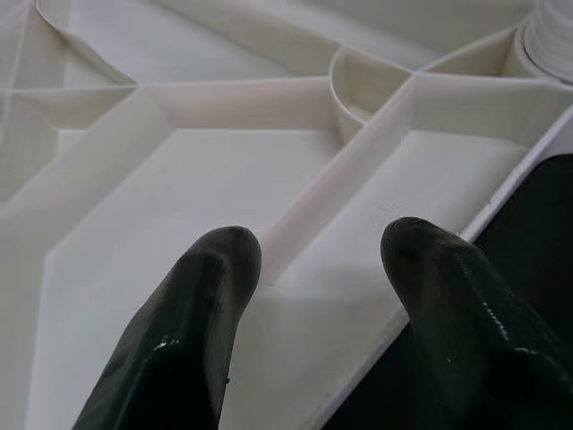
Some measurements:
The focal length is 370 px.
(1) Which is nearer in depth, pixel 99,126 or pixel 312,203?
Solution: Pixel 312,203
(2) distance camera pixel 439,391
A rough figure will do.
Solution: 70 millimeters
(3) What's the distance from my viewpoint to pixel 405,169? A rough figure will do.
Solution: 150 millimeters
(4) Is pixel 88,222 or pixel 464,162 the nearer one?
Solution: Pixel 464,162
